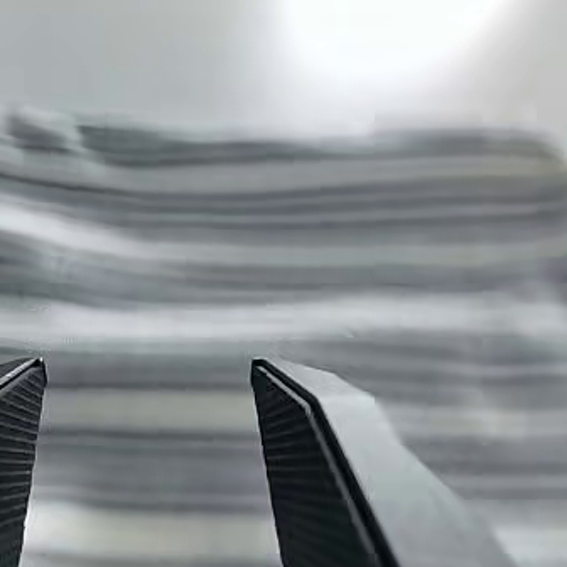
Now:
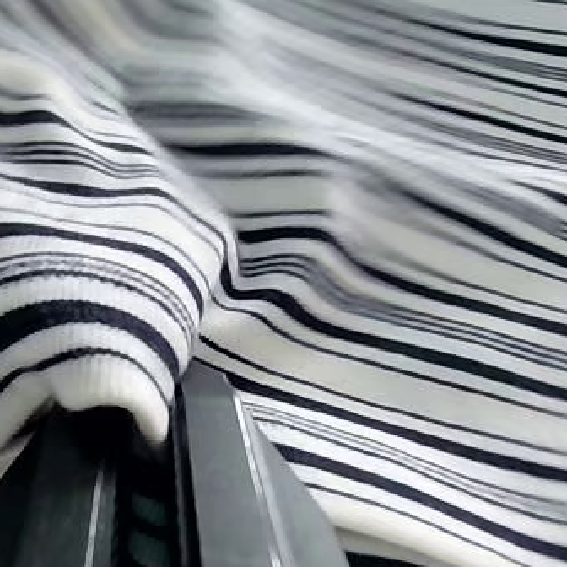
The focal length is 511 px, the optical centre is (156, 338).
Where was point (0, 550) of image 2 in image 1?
on the gripper
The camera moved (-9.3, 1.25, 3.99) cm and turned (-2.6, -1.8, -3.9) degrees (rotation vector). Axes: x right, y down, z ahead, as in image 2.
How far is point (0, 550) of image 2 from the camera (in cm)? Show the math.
Same point in image 1: it moves with the camera, so can't triangulate
Estimated depth ≈ 6.0 cm
